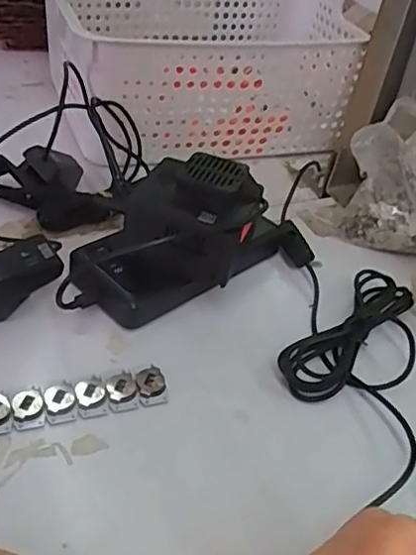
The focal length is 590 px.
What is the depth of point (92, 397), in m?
0.33
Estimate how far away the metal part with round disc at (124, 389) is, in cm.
34.1
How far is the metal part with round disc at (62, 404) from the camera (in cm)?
33.2
